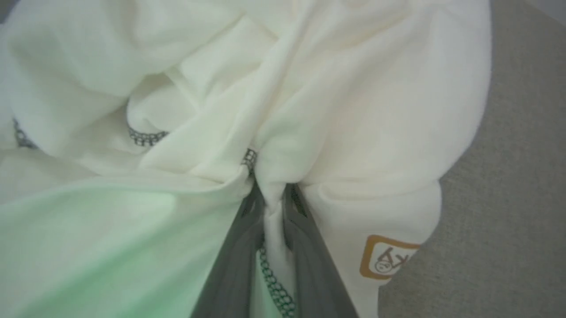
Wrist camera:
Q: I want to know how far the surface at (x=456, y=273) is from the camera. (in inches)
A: 4.7 in
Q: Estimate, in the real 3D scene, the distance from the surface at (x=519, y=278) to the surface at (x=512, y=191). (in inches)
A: 2.1 in
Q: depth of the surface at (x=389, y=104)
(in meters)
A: 0.102 m
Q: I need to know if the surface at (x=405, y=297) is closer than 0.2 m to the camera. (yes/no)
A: yes
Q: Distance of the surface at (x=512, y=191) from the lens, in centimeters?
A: 13.5 cm
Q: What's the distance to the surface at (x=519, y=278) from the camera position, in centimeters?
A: 12.2 cm
